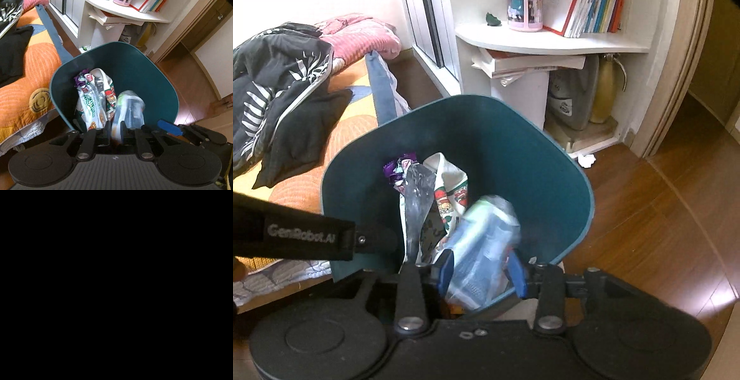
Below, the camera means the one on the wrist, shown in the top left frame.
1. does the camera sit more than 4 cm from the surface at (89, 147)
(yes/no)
Yes
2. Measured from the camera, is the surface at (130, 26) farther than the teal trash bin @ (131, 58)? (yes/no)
Yes
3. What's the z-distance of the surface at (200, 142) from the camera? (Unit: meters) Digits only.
0.116
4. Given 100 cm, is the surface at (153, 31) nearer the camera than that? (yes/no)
Yes
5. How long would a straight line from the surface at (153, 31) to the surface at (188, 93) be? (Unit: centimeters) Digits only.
72.4
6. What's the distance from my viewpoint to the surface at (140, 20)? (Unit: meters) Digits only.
0.413
